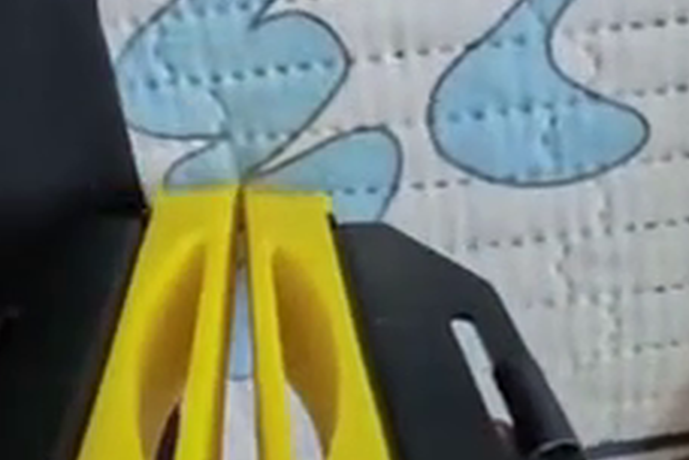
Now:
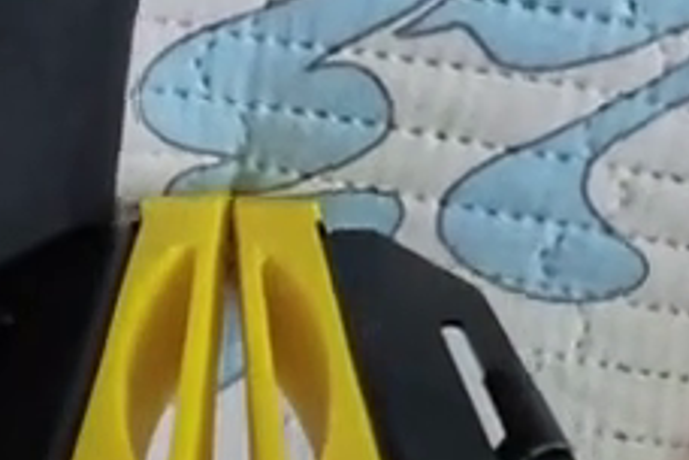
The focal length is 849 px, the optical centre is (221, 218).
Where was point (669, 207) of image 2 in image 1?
[640, 55]
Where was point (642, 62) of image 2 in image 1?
out of view
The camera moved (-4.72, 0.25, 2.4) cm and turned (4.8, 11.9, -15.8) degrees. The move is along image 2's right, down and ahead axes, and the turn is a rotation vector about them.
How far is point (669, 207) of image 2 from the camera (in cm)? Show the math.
Match in image 1: (640, 55)
Lens distortion: too large to triangulate
Depth by eye ≈ 19.7 cm
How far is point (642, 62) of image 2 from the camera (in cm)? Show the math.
Match in image 1: out of view, so can't triangulate
Depth by eye ≈ 18.8 cm
